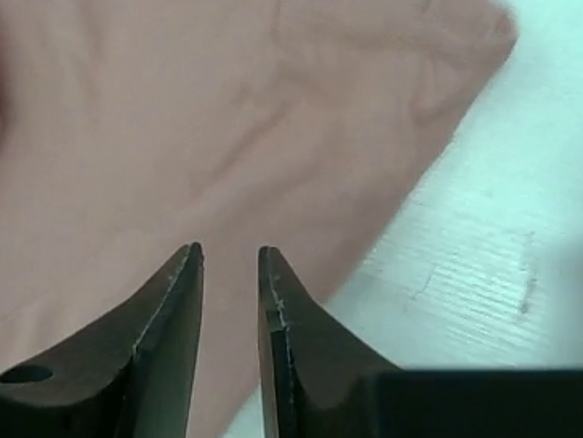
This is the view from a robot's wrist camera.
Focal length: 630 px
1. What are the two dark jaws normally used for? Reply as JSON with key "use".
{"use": "gripping and picking up objects"}
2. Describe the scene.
A pinkish-brown piece of cloth with soft wrinkles lies across a pale, slightly greenish-white surface. Two dark gripper fingers reach in from the bottom, pointing toward the cloth. The pale surface shows on the right, with some faint lines and dark marks.
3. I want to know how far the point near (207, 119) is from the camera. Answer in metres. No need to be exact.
0.27
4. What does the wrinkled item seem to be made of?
It seems to be made of soft fabric.
